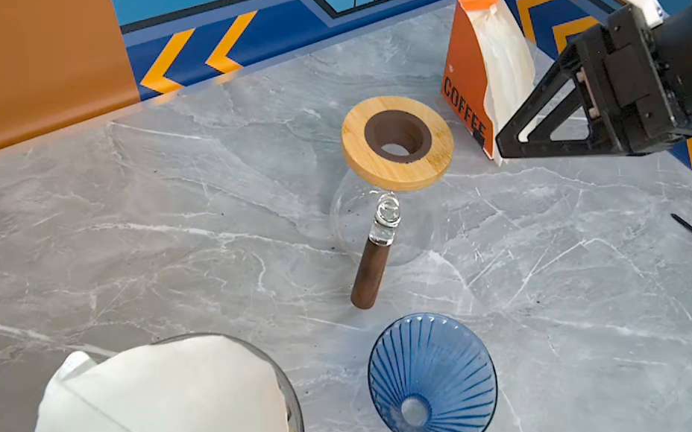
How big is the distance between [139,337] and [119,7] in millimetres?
329

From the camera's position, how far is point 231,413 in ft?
0.75

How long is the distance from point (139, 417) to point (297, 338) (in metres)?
0.24

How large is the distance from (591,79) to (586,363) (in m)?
0.29

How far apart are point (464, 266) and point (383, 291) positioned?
9.1 cm

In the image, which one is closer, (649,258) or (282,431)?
(282,431)

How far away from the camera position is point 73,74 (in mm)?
571

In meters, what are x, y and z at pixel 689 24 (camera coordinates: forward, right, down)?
(0.247, 0.180, -0.094)

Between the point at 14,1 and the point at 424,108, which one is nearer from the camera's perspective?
the point at 424,108

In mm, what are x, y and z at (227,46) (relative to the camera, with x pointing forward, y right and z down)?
(660, -151, -206)

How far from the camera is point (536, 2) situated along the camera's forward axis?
800 mm

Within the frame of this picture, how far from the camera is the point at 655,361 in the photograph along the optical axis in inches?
18.34

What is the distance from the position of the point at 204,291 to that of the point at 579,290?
1.222 ft

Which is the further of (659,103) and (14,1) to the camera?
(14,1)

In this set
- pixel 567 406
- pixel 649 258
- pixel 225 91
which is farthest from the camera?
pixel 225 91

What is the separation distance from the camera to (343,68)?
68.0 cm

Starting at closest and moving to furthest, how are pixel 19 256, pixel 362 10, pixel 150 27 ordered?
pixel 19 256 → pixel 150 27 → pixel 362 10

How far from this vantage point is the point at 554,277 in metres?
0.51

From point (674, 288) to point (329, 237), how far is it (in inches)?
14.70

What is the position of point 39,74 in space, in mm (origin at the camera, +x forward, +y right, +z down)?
(552, -320, -140)

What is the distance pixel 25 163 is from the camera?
54.4 centimetres

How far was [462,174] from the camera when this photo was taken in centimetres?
58.5

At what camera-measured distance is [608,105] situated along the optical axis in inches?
10.22
